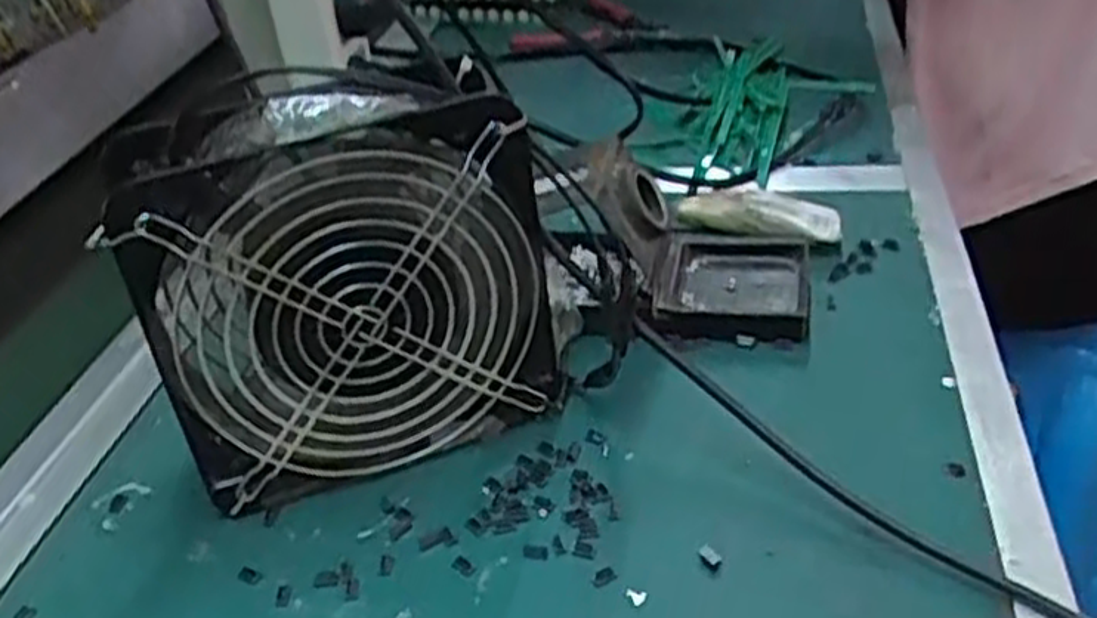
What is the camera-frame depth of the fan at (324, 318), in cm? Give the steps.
Opposite edges: (87, 248), (524, 126)
Physical size across the line of sight ≈ 17.9 cm
Size in pixels = √((524 - 87)² + (248 - 126)²) = 454 px
Focal length ≈ 1040 px
Depth = focal length · physical size / size in pixels = 1040 · 17.9 / 454 = 41.0 cm
